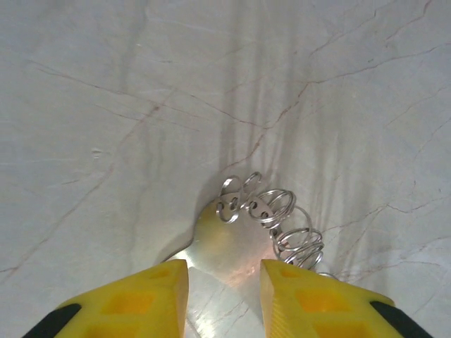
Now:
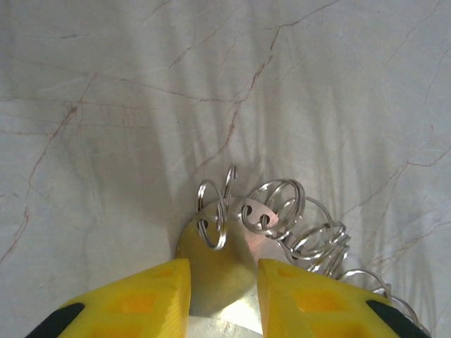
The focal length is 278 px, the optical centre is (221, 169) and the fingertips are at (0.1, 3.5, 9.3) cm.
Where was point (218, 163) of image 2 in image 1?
[241, 167]
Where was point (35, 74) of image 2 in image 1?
[140, 81]
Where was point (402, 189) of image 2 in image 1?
[378, 224]
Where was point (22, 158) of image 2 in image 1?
[118, 131]
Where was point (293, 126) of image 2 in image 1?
[302, 155]
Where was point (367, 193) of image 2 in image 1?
[348, 219]
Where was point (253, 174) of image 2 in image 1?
[264, 181]
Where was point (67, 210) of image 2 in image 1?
[136, 171]
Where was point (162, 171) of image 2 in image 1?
[202, 162]
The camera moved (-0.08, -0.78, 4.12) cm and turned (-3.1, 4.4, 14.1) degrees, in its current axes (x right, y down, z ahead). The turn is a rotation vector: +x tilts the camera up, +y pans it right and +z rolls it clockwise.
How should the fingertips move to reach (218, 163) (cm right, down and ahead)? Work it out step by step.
Same point in image 1: (241, 167)
Lens distortion: small
Without the rotation = (241, 167) rotated by (3.1, -4.4, -14.1) degrees = (217, 150)
Shift in y = 150 − 163 = -13 px
Pixels from centre = 150 − 169 = -19 px
Depth = (focal length × move down − pixels from centre × move ahead) ÷ shift = (278 × (-0.78) − (-19) × 4.12) ÷ (-13) = (-216.84 − (-78.28)) ÷ (-13) = -138.56 ÷ (-13) = 10.7 cm
Right of the camera = (x − centre x) × depth ÷ focal length = (218 − 221) × 10.7 ÷ 278 = -0.1 cm
Down from the camera = (y − centre y) × depth ÷ focal length = (163 − 169) × 10.7 ÷ 278 = -0.2 cm
Offset = (right, down, depth) − fingertips = (-0.1, -0.2, 10.7) − (0.1, 3.5, 9.3) = (-0.2, -3.7, 1.4) cm
Is that point where the fingertips would close? no
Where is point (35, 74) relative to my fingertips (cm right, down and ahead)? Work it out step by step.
Same point in image 1: (140, 81)
Lens distortion: small
Without the rotation = (140, 81) rotated by (3.1, -4.4, -14.1) degrees = (93, 88)
Shift in x = 93 − 35 = 58 px
Pixels from centre = 93 − 221 = -128 px
Depth = (focal length × move right − pixels from centre × move ahead) ÷ shift = (278 × (-0.08) − (-128) × 4.12) ÷ 58 = (-22.24 − (-527.36)) ÷ 58 = 505.12 ÷ 58 = 8.7 cm
Right of the camera = (x − centre x) × depth ÷ focal length = (35 − 221) × 8.7 ÷ 278 = -5.8 cm
Down from the camera = (y − centre y) × depth ÷ focal length = (74 − 169) × 8.7 ÷ 278 = -3.0 cm
Offset = (right, down, depth) − fingertips = (-5.8, -3.0, 8.7) − (0.1, 3.5, 9.3) = (-5.9, -6.5, -0.6) cm
Is that point where the fingertips would close? no
